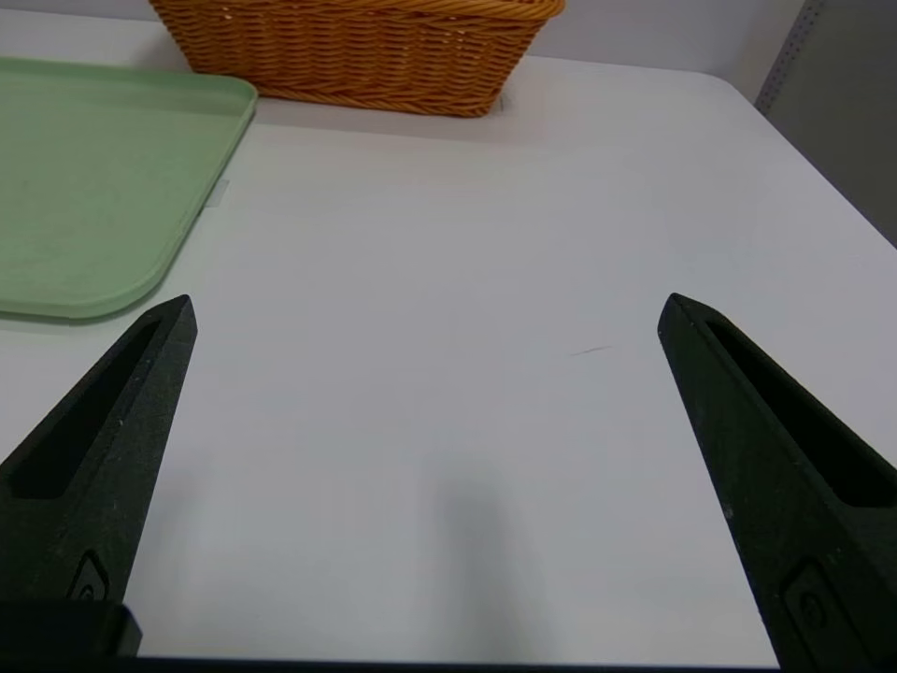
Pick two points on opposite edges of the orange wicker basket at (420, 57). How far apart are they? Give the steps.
Actual size ~ 23.8 cm
Edge pixels: (187, 58), (519, 58)
Apparent size = 519 - 187 = 332 px
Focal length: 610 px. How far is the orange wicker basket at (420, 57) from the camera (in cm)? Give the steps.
Distance = focal length * actual size / apparent size = 610 * 23.8 / 332 = 43.7 cm
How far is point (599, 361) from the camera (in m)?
0.27
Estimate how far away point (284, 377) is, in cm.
24.7
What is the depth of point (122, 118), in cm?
40.8
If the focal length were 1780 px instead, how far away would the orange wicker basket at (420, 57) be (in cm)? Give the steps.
Distance = focal length * actual size / apparent size = 1780 * 23.8 / 332 = 127.6 cm
